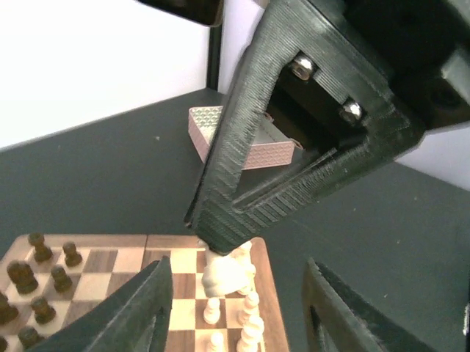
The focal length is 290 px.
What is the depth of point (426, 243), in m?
0.427
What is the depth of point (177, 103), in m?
0.743
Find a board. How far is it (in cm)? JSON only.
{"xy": [113, 257], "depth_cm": 31.6}
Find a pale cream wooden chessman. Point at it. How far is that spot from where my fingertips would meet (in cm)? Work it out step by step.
Where the fingertips would meet: at (238, 277), depth ~ 9.6 cm
Pale cream wooden chessman: at (253, 329), depth ~ 22.3 cm
Forward = object depth - fingertip depth = 22.3 - 9.6 = 12.7 cm
Right of the fingertips ~ 1.3 cm
Down from the fingertips ~ 8.6 cm
Total distance = sqrt(forward**2 + right**2 + down**2) = sqrt(12.7**2 + 1.3**2 + 8.6**2) = 15.4 cm
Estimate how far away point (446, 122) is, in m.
0.085
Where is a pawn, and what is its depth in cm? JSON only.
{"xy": [42, 253], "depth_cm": 29.7}
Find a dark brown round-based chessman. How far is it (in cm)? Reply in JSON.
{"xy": [74, 259], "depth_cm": 29.8}
